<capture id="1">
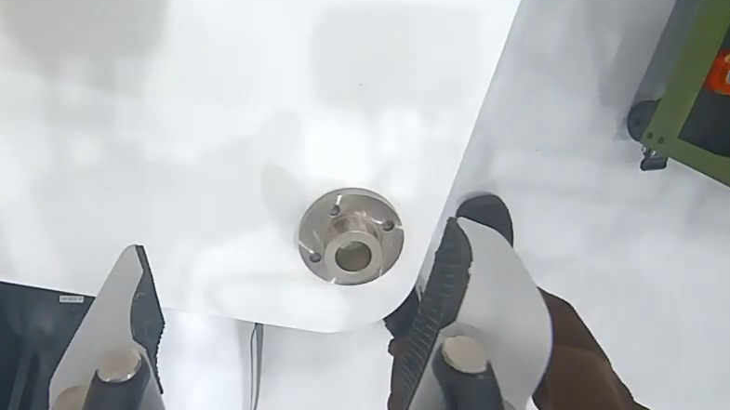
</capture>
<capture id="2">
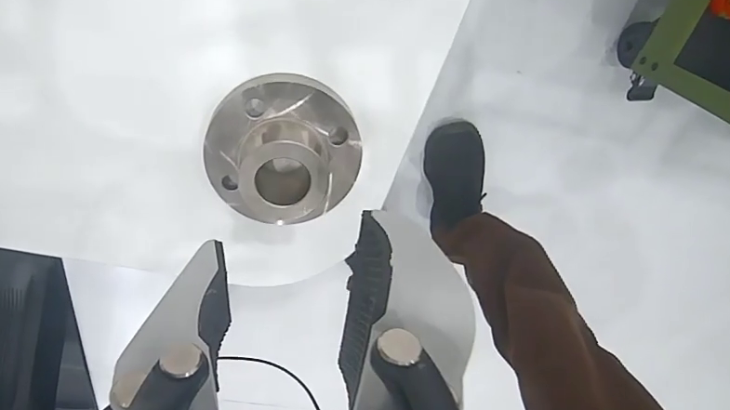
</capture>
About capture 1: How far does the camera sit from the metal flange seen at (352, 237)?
About 22.3 cm
